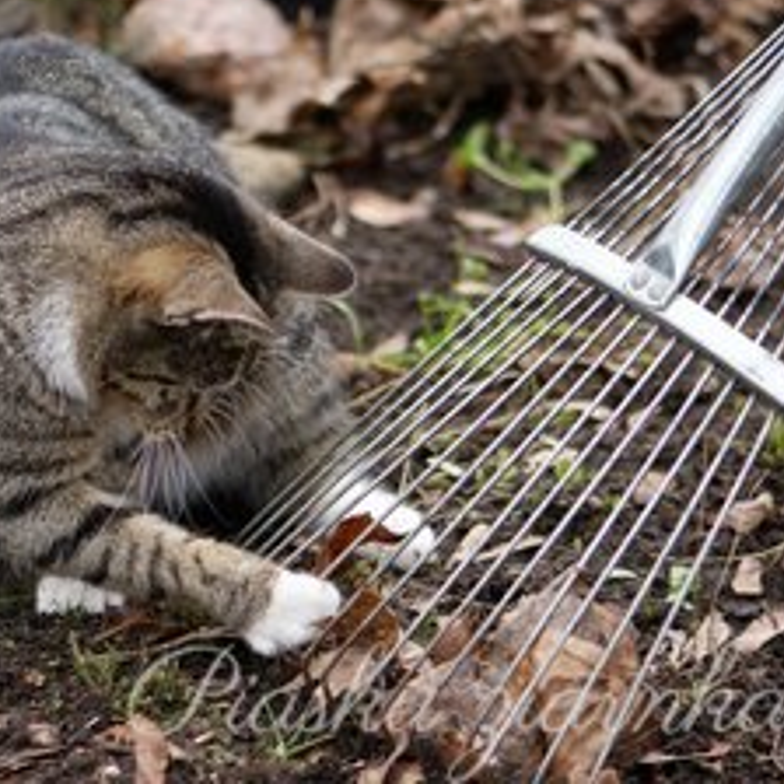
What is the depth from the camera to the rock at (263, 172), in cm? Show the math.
Edge pixels: (223, 138), (294, 196)
Physical span across the view ~ 20.4 cm
Apparent span = sqrt((294 - 223)**2 + (196 - 138)**2) = 92 px
Focal length ~ 2330 px
Distance = focal length * physical span / apparent span = 2330 * 20.4 / 92 = 516.7 cm
